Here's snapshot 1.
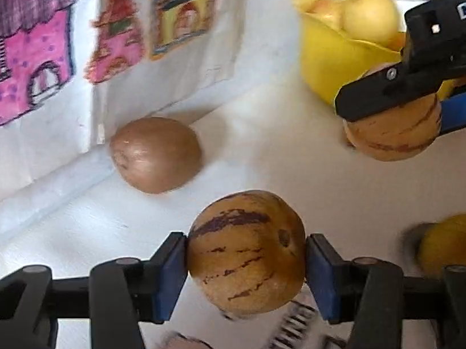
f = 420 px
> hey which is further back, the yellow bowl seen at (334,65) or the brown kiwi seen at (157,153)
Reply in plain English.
The yellow bowl is further.
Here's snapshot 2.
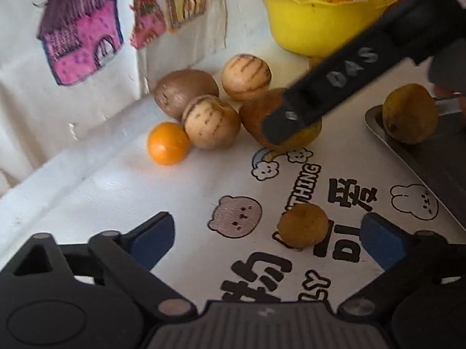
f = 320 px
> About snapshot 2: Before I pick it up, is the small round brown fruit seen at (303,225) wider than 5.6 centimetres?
no
